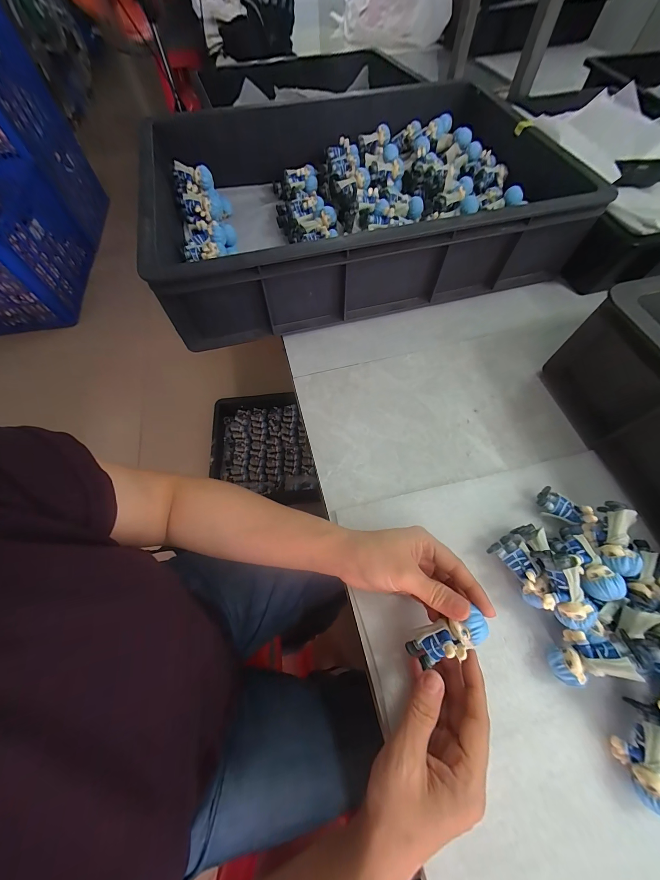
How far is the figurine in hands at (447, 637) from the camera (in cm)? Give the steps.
Edges: (410, 655), (487, 622)
Physical size ≈ 6.3 cm
Apparent size = √((487 - 410)² + (655 - 622)²) = 84 px
Focal length ≈ 300 px
Distance = focal length · physical size / apparent size = 300 · 6.3 / 84 = 22.5 cm
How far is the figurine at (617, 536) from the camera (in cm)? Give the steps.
Edges: (615, 503), (623, 578)
Physical size ≈ 6.8 cm
Apparent size = √((623 - 615)² + (578 - 503)²) = 75 px
Distance = focal length · physical size / apparent size = 300 · 6.8 / 75 = 27.2 cm
